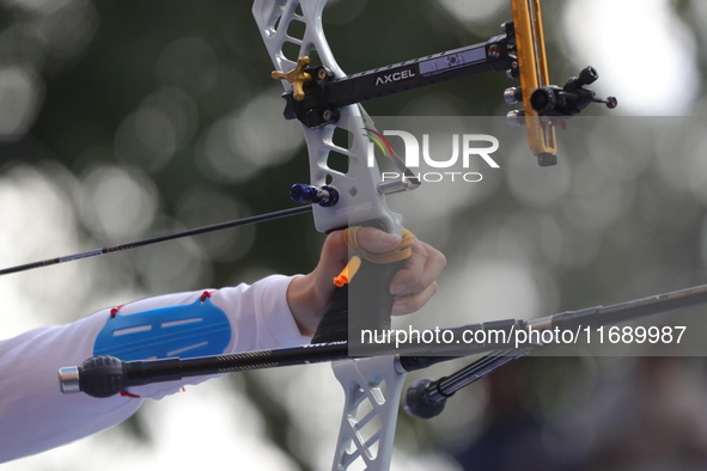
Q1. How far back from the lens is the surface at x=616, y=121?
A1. 105.4 cm

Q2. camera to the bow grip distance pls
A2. 116.6 cm

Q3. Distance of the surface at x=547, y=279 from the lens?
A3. 105.0 cm

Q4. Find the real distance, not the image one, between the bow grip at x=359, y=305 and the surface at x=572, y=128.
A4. 23.6 cm

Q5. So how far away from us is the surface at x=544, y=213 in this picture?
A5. 106.2 cm

